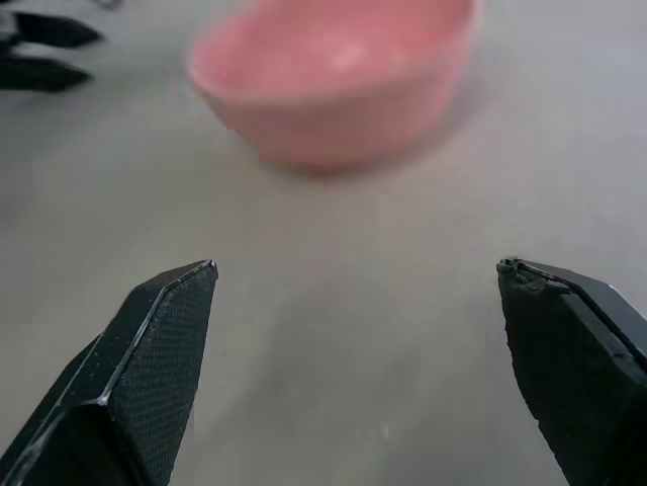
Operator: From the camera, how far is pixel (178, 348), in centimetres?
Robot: 7.5 centimetres
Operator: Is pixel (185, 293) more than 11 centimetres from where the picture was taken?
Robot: nope
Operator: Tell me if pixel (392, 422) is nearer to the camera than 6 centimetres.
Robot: nope
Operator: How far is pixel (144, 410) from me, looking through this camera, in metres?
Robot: 0.062 metres
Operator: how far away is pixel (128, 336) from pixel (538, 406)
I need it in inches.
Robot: 3.1 inches
